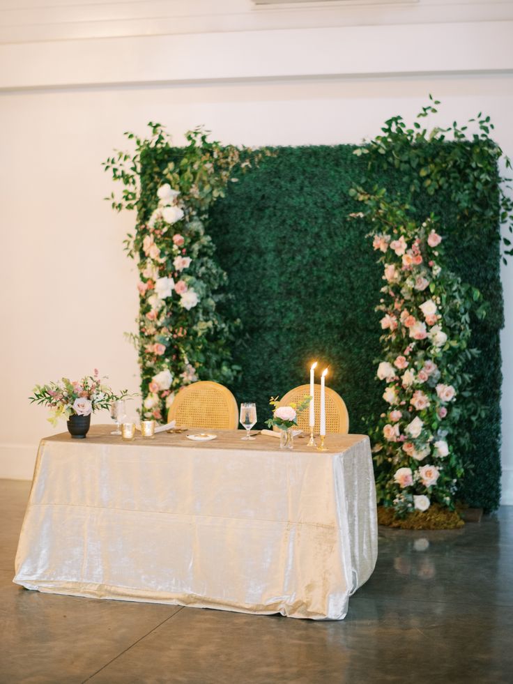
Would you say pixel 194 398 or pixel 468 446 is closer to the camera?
pixel 194 398

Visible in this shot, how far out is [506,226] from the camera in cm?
614

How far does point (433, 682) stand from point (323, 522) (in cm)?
81

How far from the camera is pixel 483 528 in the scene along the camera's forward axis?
5406mm

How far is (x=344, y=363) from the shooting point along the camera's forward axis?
608cm

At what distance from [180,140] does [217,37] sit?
80 cm

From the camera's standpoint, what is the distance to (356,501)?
386 cm

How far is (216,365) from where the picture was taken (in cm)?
602

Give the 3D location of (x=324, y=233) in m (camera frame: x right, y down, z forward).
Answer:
(0.48, -0.76, 6.10)

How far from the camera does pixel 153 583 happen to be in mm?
3801

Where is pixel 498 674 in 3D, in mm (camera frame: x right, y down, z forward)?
(846, 1161, 3014)

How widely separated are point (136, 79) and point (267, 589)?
14.3ft

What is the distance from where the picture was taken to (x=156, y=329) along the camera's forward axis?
19.5 feet

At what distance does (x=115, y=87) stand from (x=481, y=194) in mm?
2970

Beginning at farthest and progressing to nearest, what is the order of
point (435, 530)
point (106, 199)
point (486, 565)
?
point (106, 199), point (435, 530), point (486, 565)

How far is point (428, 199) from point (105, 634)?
3.80 m

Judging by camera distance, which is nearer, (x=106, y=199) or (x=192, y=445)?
(x=192, y=445)

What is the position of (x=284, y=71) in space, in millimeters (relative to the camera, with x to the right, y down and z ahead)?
(208, -1990, 6352)

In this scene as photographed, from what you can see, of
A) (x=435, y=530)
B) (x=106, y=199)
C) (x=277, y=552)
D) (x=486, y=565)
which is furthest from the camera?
(x=106, y=199)

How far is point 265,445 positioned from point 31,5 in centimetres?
465

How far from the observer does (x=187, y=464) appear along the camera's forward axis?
3.74m

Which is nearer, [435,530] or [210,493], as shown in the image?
[210,493]

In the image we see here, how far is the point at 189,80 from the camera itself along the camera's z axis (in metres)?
6.55
